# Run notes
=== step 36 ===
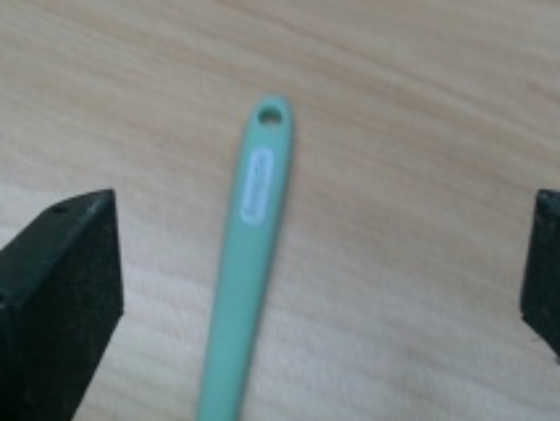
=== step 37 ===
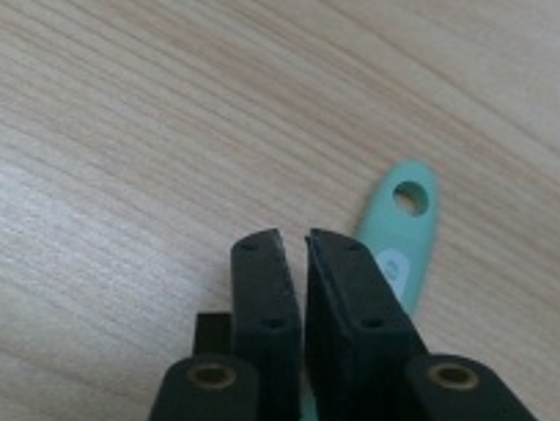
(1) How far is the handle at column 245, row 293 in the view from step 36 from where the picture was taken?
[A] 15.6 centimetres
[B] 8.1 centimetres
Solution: A
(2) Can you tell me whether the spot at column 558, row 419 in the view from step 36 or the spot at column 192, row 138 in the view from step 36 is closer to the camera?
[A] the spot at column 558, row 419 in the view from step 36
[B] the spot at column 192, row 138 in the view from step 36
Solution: A
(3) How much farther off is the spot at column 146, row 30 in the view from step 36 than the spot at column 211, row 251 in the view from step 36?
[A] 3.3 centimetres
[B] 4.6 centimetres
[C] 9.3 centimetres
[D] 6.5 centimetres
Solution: A
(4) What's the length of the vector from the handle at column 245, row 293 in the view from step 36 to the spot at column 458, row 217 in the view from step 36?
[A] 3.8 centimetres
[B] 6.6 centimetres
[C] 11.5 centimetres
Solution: B
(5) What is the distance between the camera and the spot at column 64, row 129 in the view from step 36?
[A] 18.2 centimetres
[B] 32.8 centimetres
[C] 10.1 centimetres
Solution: A
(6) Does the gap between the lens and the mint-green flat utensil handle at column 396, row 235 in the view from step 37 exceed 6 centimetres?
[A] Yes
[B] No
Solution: A
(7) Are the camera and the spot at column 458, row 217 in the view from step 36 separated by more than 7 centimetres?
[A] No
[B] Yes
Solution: B
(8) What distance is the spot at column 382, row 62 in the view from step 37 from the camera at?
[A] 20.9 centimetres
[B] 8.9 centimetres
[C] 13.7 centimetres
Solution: C
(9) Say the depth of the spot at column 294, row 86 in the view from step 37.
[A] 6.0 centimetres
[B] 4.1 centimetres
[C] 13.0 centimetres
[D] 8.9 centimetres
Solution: C
